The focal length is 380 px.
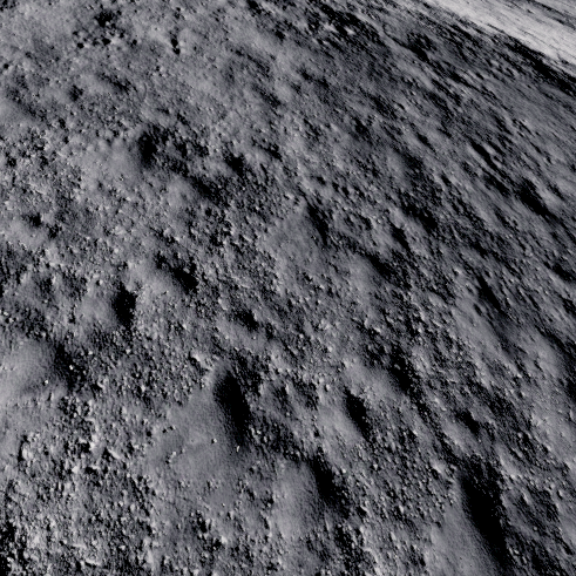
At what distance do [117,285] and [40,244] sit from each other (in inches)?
59.1

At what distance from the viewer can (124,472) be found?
5158 mm

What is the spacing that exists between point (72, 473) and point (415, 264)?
690 centimetres

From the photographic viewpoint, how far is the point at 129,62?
9.81m

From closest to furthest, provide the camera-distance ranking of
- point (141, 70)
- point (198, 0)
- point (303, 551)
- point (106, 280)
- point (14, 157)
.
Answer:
point (303, 551)
point (106, 280)
point (14, 157)
point (141, 70)
point (198, 0)

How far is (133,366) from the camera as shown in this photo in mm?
5822

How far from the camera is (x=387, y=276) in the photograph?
7.73 metres

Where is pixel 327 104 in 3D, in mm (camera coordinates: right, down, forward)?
(1199, -5439, 10692)

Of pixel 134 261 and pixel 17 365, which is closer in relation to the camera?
pixel 17 365

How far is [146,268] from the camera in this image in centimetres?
667

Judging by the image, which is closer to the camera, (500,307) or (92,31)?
(500,307)

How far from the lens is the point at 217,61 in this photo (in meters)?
10.8

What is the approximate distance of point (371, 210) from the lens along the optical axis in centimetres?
867

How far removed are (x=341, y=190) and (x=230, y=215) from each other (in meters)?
2.85

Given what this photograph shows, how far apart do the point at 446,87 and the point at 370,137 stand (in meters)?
5.32

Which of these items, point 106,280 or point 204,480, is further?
point 106,280

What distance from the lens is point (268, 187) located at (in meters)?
8.36

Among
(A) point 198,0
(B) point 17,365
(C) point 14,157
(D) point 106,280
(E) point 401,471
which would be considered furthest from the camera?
(A) point 198,0

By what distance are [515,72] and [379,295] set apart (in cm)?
1454

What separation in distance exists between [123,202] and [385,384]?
5.91 metres

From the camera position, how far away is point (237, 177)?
8332 mm

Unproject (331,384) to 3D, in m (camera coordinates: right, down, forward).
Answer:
(0.74, 1.57, 6.33)

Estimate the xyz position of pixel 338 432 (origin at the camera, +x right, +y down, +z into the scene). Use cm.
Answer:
(80, 221, 598)
